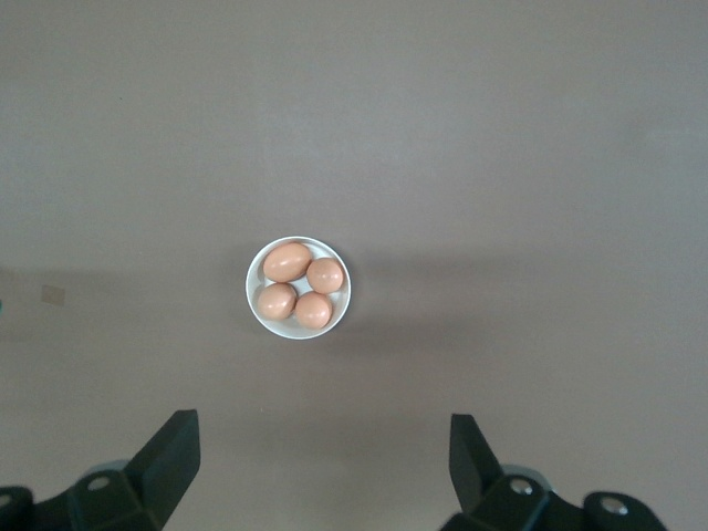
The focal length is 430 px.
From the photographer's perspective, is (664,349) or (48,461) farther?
(48,461)

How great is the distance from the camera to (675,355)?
0.537 metres

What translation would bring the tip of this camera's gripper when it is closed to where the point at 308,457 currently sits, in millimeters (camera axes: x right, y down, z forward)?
(-54, 194, 406)

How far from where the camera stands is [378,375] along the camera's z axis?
21.63 inches

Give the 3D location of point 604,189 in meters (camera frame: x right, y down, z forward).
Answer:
(0.296, -0.093, 0.507)

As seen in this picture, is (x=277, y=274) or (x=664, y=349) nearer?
(x=277, y=274)

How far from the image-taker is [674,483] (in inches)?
22.22

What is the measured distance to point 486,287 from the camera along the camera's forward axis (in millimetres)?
528

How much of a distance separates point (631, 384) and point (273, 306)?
1.517ft

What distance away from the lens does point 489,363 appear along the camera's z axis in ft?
1.784

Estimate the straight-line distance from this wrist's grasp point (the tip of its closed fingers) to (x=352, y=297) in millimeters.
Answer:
371

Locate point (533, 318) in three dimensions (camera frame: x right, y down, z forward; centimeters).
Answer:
(22.1, 6.4, 53.3)

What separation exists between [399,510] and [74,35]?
2.358 feet

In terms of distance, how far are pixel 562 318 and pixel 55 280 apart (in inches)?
25.23

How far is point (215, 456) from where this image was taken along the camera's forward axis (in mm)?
572

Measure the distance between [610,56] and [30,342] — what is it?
793 mm

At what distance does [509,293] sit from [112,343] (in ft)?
1.673

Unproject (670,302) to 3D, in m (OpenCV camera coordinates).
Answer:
(0.390, 0.044, 0.527)

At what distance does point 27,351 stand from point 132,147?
30.3 centimetres

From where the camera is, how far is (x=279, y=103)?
1.637 ft

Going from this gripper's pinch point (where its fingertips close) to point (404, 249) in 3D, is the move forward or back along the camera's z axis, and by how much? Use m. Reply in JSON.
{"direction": "forward", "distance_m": 0.360}

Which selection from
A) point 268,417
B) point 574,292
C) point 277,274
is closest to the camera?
point 277,274

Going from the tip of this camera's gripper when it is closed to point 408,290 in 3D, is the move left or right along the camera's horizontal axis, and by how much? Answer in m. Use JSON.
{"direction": "right", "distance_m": 0.075}

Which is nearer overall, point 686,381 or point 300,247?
point 300,247

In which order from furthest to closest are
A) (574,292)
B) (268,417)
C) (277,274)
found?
(268,417) > (574,292) > (277,274)

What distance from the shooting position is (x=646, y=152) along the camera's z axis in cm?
49.9

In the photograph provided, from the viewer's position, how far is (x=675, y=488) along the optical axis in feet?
1.854
